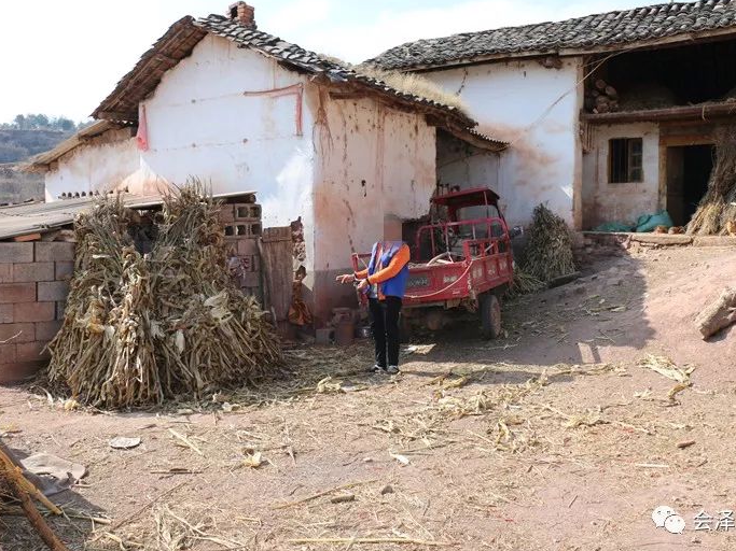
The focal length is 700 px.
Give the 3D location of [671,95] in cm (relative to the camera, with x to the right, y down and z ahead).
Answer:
(638, -379, 1460)

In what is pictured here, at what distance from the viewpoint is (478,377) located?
7861 millimetres

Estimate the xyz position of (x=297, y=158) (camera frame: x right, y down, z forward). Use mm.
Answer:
(-1026, -1714, 10260)

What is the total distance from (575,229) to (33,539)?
11.8 m

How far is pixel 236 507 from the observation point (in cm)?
448

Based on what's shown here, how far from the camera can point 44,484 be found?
4713mm

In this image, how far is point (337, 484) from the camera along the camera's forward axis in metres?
4.84

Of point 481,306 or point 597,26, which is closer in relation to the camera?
point 481,306

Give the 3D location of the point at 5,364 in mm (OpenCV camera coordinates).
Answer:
(-3923, 963, 7631)

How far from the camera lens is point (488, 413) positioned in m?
6.45

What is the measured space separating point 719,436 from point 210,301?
16.4ft

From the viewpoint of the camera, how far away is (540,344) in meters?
9.23

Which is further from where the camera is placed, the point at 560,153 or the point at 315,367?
the point at 560,153

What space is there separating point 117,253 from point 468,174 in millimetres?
8934

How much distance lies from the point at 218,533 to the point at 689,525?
8.95ft

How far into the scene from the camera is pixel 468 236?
11512 mm

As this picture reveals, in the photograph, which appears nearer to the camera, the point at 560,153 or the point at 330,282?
the point at 330,282

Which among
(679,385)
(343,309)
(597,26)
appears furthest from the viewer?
(597,26)

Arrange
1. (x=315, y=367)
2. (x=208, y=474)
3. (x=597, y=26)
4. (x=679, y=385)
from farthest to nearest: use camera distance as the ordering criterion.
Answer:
(x=597, y=26), (x=315, y=367), (x=679, y=385), (x=208, y=474)

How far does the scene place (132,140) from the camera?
1404 centimetres

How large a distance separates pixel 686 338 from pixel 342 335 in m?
4.49

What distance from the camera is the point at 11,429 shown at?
242 inches

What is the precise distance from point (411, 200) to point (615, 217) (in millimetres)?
4930
